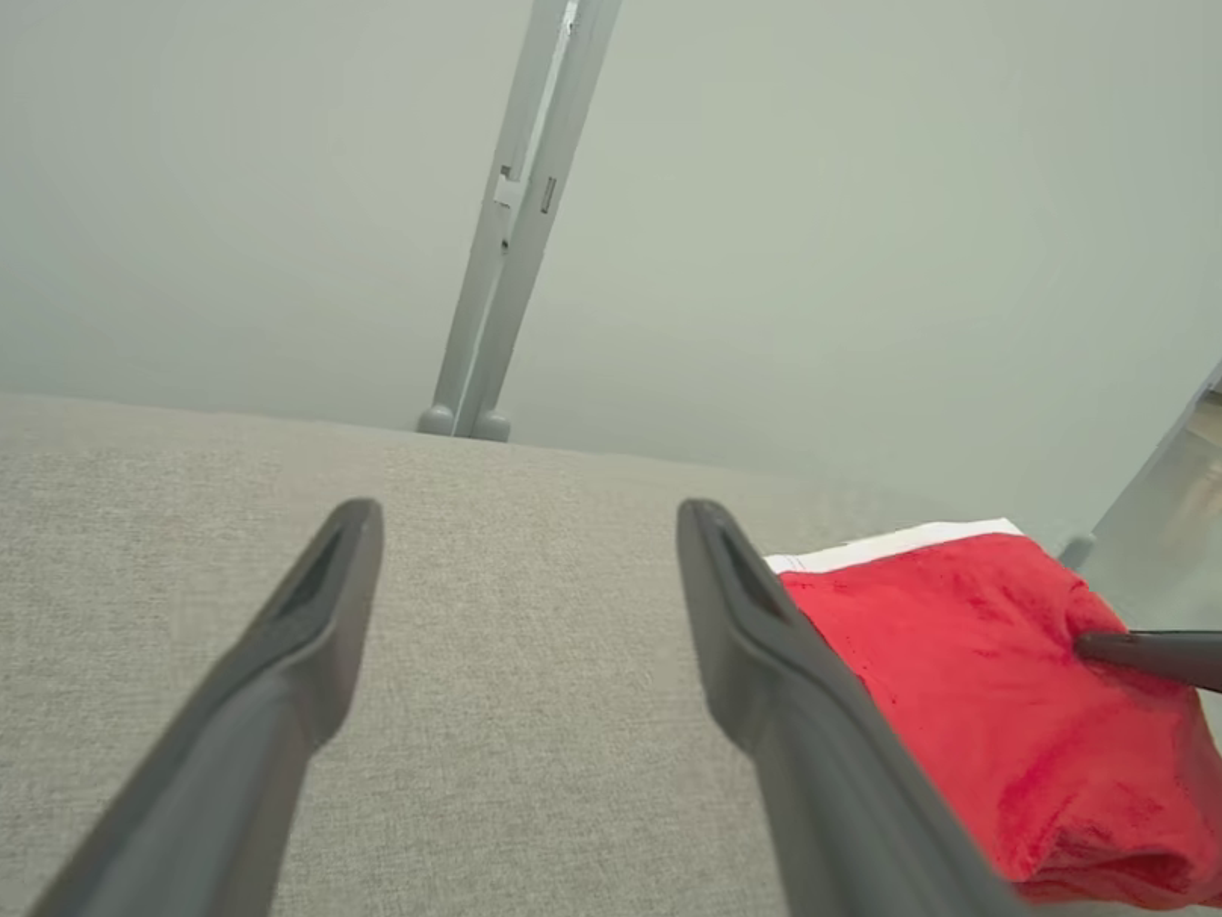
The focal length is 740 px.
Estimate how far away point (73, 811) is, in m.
0.209
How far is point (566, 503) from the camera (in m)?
0.446
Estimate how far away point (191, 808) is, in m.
0.061
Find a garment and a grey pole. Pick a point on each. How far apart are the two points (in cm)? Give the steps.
Garment: pixel (1030, 719), depth ≈ 30.0 cm
Grey pole: pixel (522, 205), depth ≈ 73.0 cm
Gap across the image ≈ 42.4 cm
Depth gap = 73.0 − 30.0 = 43.0 cm
Total distance = √(gap across the image² + depth gap²) = √(42.4² + 43.0²) = 60.4 cm
